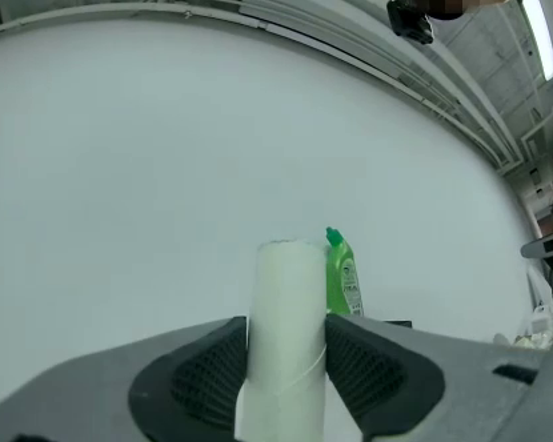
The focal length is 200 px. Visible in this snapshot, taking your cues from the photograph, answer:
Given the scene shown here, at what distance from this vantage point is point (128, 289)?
0.961 feet

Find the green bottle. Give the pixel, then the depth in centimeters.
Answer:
(343, 278), 38.7 centimeters

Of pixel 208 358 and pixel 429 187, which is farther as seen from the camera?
pixel 429 187

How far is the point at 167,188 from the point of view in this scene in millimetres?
386

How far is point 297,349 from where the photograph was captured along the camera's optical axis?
9.8cm

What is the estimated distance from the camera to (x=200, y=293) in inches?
13.15

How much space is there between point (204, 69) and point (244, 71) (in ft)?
0.52

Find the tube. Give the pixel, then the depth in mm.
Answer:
(287,346), 98 mm

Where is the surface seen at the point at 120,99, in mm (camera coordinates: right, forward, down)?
(-436, 427, -336)

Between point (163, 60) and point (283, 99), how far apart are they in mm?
470

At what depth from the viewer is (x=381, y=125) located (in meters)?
0.87

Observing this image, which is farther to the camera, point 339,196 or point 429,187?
point 429,187

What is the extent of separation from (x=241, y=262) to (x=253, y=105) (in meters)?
0.50

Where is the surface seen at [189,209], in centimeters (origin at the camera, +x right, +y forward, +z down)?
(-17.4, 38.7, -2.2)

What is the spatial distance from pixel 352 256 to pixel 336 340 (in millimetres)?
363

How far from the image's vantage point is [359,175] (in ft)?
2.05

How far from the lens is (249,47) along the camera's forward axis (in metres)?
0.79

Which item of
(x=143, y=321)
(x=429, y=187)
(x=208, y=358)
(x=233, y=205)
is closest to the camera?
(x=208, y=358)

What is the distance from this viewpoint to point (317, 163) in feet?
1.89
